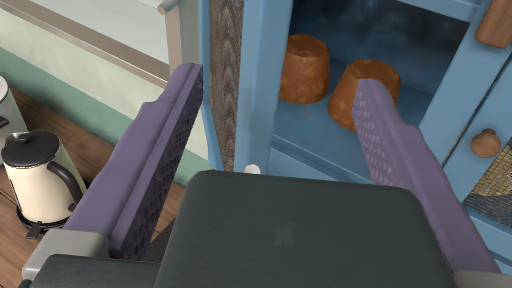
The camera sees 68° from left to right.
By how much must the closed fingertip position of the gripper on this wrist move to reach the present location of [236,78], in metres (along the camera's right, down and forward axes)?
(-0.023, -0.020, 0.091)

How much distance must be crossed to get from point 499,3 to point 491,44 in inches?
1.05

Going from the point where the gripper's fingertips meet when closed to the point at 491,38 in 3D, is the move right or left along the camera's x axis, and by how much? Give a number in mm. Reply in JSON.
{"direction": "right", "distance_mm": 144}

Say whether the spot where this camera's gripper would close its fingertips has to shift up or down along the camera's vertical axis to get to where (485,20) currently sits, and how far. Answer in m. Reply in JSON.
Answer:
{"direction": "up", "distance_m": 0.055}

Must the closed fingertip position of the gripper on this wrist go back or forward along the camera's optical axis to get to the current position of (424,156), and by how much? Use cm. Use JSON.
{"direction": "back", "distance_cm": 5.2}

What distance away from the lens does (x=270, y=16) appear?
6.00 inches

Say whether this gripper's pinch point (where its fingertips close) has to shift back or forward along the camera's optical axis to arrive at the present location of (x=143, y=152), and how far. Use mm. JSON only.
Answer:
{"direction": "back", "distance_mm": 61}

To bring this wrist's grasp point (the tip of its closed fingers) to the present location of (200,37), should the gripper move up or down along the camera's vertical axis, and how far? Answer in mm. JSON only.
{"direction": "up", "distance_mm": 86}

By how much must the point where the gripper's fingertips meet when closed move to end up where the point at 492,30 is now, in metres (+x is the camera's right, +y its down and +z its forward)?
(0.143, -0.049, 0.079)

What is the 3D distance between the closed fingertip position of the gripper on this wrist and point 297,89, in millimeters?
337

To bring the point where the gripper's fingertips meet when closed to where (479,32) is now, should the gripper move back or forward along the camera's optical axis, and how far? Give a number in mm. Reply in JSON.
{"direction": "forward", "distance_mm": 85}

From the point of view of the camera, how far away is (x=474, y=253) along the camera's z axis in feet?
0.276

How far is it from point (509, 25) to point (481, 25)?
0.051 feet

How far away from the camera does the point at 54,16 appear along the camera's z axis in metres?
0.798

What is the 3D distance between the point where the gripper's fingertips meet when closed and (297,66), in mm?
326

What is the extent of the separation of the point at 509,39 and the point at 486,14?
22 millimetres

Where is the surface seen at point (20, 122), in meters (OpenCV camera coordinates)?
(-0.677, -0.062, 1.097)

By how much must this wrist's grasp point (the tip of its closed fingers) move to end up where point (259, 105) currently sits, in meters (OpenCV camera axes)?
(-0.008, 0.006, 0.017)

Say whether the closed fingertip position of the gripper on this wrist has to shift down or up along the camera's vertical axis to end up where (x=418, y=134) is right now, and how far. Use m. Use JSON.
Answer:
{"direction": "down", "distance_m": 0.021}

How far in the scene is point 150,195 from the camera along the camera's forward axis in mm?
96
